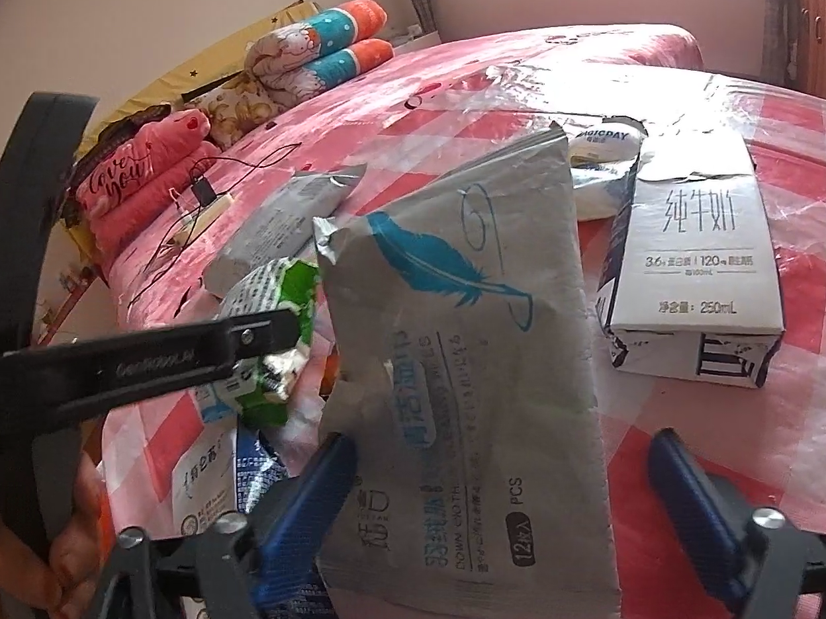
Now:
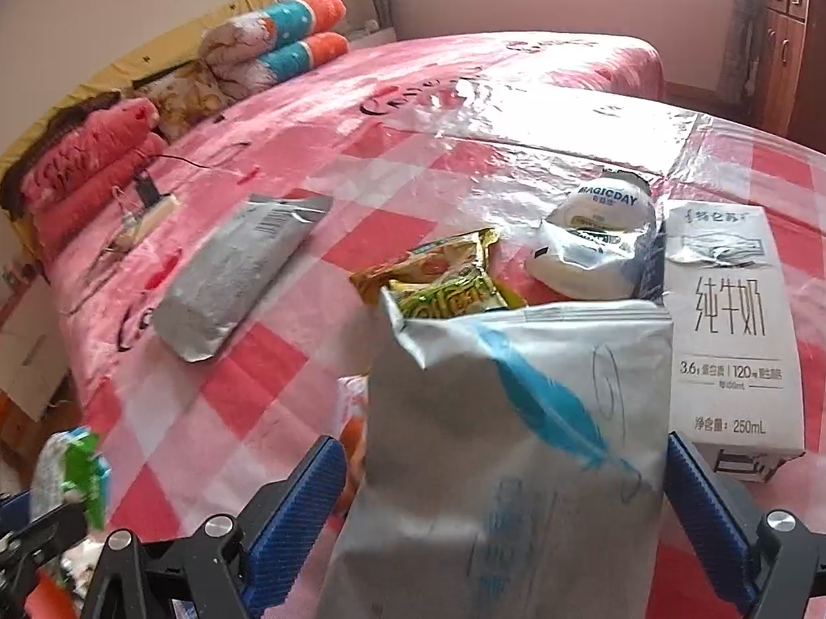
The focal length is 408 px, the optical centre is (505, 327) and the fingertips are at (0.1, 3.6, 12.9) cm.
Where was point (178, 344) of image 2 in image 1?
[225, 292]
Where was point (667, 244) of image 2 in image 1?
[642, 168]
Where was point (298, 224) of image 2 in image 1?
[335, 188]
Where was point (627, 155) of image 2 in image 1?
[635, 111]
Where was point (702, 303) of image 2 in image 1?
[671, 210]
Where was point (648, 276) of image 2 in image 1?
[630, 195]
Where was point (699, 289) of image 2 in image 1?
[670, 200]
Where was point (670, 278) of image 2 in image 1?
[640, 193]
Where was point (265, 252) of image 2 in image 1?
[305, 210]
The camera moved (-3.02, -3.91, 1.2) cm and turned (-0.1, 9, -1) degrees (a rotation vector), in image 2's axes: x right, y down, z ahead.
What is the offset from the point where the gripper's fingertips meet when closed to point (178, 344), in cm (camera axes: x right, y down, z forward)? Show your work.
Match in image 1: (225, 292)
Lens distortion: too large to triangulate
Depth ≈ 19.3 cm
Right of the camera ≈ -20.4 cm
Down from the camera ≈ 1.1 cm
From the fingertips = (right, down, depth) − fingertips = (-20.4, 1.1, 19.3) − (0.1, 3.6, 12.9) = (-20.5, -2.5, 6.4) cm
Would closing now pinch that exact spot? no
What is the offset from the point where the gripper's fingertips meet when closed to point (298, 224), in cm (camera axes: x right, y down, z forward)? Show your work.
Match in image 1: (335, 188)
Lens distortion: too large to triangulate
Depth ≈ 23.4 cm
Right of the camera ≈ -13.5 cm
Down from the camera ≈ -6.7 cm
From the fingertips = (right, down, depth) − fingertips = (-13.5, -6.7, 23.4) − (0.1, 3.6, 12.9) = (-13.6, -10.3, 10.5) cm
Would closing now pinch that exact spot? no
